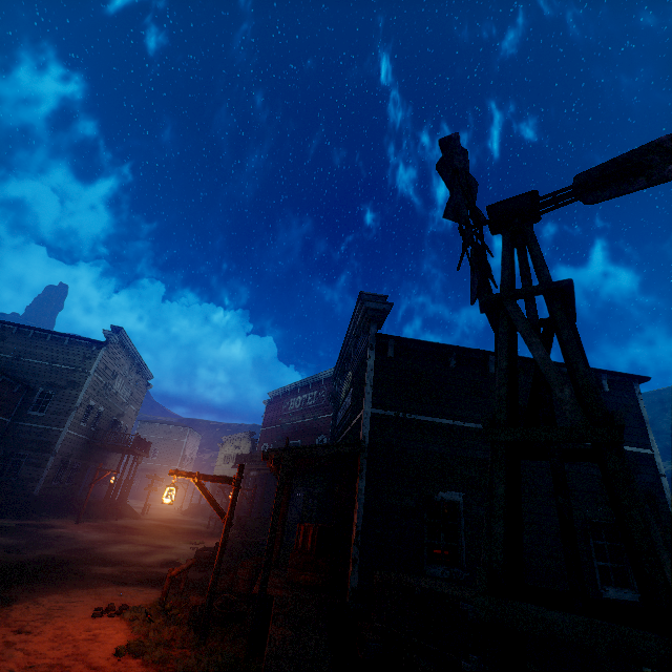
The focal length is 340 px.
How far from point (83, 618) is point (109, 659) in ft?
6.94

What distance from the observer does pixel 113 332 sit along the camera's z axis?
80.5 feet

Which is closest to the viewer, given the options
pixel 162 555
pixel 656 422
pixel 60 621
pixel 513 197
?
pixel 513 197

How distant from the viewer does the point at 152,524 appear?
79.5 ft

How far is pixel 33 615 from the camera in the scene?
6992mm

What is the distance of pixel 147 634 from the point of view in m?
6.82

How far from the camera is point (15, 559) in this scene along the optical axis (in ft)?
35.9

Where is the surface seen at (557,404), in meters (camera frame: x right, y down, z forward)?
(6.15, 1.91, 9.35)

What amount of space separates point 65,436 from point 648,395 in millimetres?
81284

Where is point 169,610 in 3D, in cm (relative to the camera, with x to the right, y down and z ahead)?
(-378, 623, 762)

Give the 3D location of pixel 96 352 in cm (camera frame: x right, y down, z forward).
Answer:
(-1715, 116, 2402)

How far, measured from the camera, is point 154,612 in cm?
773

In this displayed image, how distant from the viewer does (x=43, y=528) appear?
16.9m

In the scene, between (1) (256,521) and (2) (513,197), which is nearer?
(2) (513,197)

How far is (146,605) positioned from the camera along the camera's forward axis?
8.38 m

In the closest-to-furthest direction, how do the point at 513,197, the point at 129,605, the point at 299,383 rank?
the point at 513,197 → the point at 129,605 → the point at 299,383

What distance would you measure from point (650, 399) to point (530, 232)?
74.8m

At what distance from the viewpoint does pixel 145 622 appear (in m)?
7.13

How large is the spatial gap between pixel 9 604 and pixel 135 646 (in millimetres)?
3785

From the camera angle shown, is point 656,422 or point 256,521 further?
point 656,422

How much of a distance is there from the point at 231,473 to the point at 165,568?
27194 mm

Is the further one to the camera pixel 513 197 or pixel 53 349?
pixel 53 349

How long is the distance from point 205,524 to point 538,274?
3101 cm
